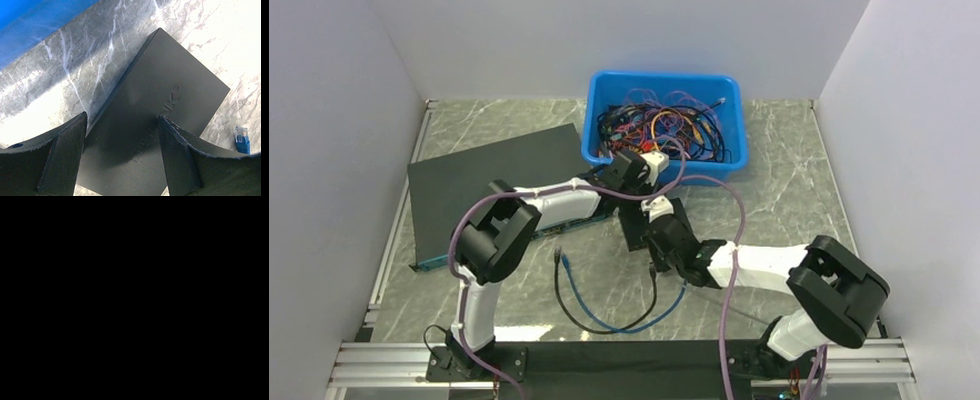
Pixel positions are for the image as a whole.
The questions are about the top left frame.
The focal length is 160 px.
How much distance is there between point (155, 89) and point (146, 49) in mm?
37

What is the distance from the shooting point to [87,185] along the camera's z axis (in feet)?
0.488

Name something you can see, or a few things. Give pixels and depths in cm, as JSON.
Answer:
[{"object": "loose blue-booted connector", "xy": [241, 140], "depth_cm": 20.1}, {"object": "small black box", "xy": [163, 102], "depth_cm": 15.2}]

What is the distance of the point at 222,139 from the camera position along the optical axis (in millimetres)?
204

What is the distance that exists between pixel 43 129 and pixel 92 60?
0.082 metres

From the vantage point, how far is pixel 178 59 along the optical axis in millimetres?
148

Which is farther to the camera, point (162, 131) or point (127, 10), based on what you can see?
point (127, 10)

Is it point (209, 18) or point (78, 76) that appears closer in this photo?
point (78, 76)

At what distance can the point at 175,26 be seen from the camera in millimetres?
169

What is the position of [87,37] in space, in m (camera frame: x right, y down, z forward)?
(-0.040, -0.059, 0.152)

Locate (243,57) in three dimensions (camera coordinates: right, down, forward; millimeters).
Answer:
(140, -51, 194)

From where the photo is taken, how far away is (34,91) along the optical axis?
0.148 metres

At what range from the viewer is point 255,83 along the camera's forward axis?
0.667ft

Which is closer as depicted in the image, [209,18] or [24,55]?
[24,55]

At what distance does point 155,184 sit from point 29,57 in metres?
0.172

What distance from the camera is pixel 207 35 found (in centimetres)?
17.9

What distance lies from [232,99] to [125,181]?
16.1 cm

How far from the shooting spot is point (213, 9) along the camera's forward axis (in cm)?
17.6
